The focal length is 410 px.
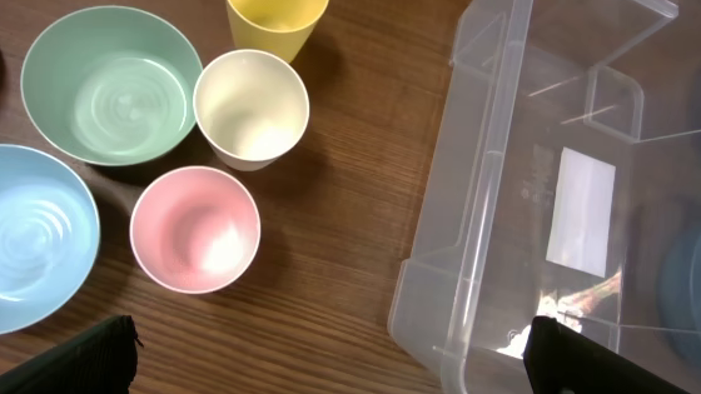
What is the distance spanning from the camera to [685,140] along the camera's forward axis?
0.417 metres

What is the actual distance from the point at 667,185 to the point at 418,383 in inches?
12.69

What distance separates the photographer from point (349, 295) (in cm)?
34.8

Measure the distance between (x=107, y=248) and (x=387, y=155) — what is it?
0.246 m

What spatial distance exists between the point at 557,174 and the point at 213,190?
343 mm

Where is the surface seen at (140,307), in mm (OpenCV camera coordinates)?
(-159, 83, 300)

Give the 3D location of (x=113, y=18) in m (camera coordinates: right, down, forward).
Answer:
(-0.176, -0.133, 0.290)

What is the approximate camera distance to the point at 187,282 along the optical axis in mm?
279

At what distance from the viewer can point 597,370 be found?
0.073 meters

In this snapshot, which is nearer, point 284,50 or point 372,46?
point 284,50

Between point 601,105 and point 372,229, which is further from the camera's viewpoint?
point 601,105

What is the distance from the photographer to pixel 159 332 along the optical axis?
301 mm

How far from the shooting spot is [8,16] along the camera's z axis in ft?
1.003

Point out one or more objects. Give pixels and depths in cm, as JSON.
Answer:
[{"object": "light blue bowl", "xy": [8, 242], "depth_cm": 28.1}, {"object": "yellow cup", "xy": [277, 5], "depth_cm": 34.9}, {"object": "green bowl", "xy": [112, 85], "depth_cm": 31.8}, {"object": "cream cup", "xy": [252, 105], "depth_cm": 33.5}, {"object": "pink cup", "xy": [197, 230], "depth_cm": 31.6}, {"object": "container", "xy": [483, 254], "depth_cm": 23.7}]

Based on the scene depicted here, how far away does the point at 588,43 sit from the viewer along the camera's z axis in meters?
0.429

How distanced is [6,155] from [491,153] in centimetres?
31.5

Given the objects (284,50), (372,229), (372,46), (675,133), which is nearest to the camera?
(284,50)

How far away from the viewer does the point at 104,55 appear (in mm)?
313
